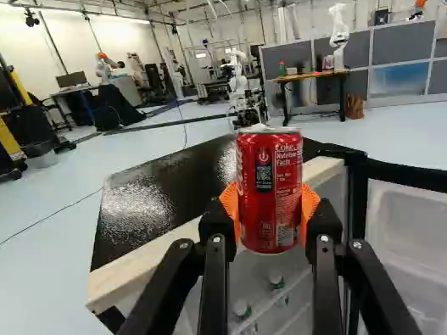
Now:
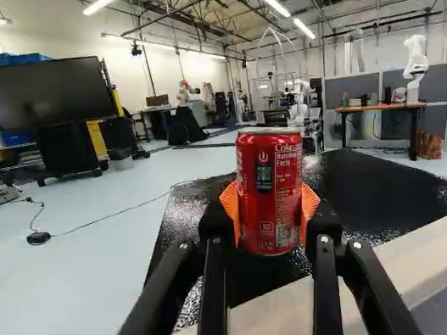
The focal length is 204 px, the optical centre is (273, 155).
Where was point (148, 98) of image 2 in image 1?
[58, 78]
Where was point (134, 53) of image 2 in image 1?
[29, 23]
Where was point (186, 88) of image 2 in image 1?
[105, 62]
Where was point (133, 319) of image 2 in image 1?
on the gripper
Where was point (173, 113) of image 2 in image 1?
[95, 93]
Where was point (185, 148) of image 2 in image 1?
[119, 133]
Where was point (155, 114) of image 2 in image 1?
[72, 97]
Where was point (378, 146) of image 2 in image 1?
[315, 111]
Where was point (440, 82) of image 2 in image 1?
[361, 48]
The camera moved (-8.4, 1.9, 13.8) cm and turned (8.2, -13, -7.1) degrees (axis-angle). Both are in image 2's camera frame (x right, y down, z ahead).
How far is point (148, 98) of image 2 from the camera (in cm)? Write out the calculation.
In image 1: (58, 78)
Lens distortion: too large to triangulate
Depth ≈ 623.6 cm
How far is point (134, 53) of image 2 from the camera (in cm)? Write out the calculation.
In image 1: (29, 23)
Lens distortion: too large to triangulate
Depth ≈ 551.3 cm
